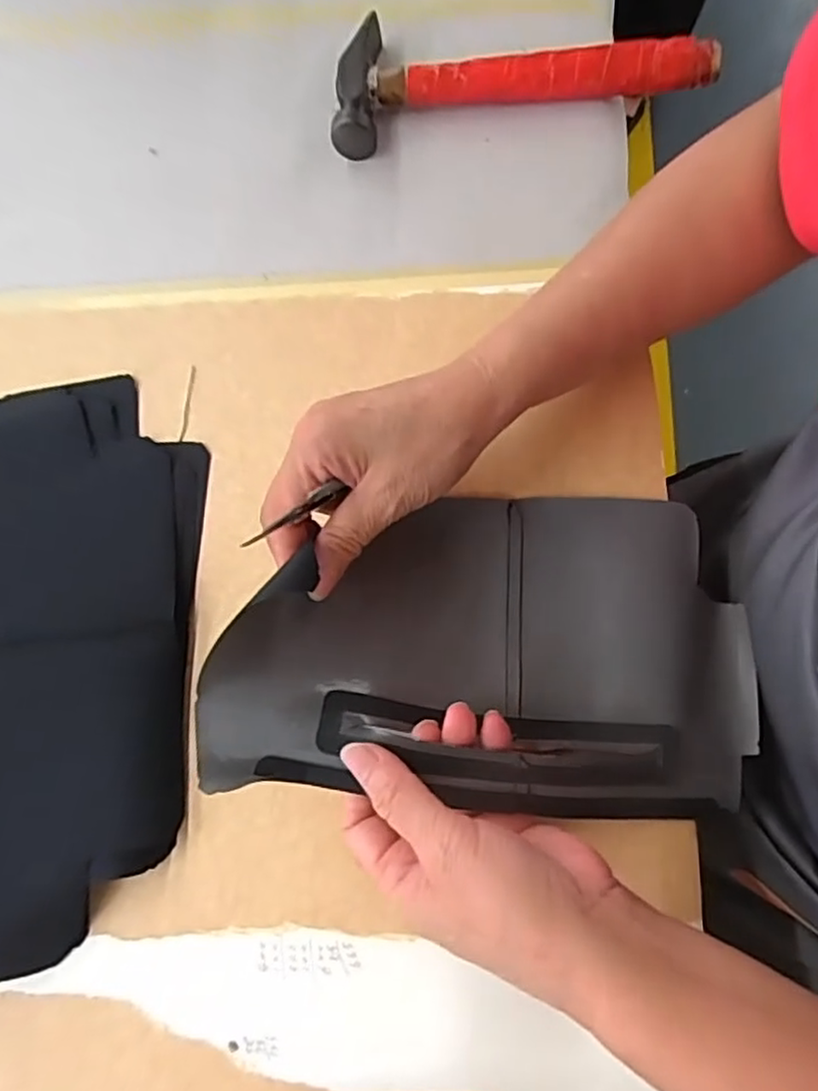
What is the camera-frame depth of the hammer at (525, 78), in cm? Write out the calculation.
Opposite edges: (331, 127), (719, 44)
Actual span parallel to the image plane ≈ 26.4 cm
Span in the image = √((719 - 331)² + (127 - 44)²) = 397 px
Focal length ≈ 660 px
Depth = focal length · actual span / span in the image = 660 · 26.4 / 397 = 43.9 cm
